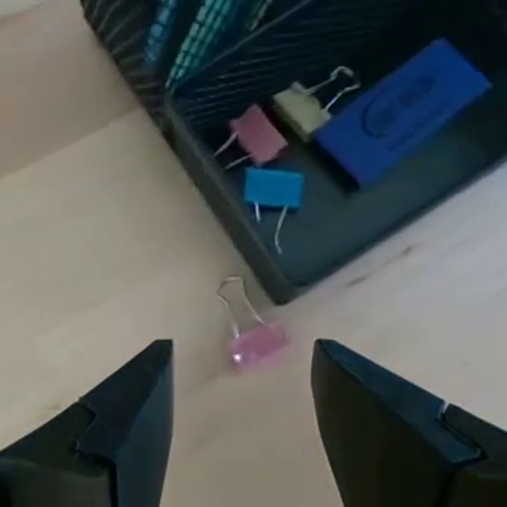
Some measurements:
Does the width of the blue block located at (x=400, y=104) exceed 0.94 cm?
(A) No (B) Yes
B
To get to the blue block located at (x=400, y=104) in this view, which way must the pink binder clip located at (x=255, y=346) slide, left or right?
(A) right (B) left
A
Measured from the pink binder clip located at (x=255, y=346), is the blue block located at (x=400, y=104) up or down in the camera frame?
(A) down (B) up
B
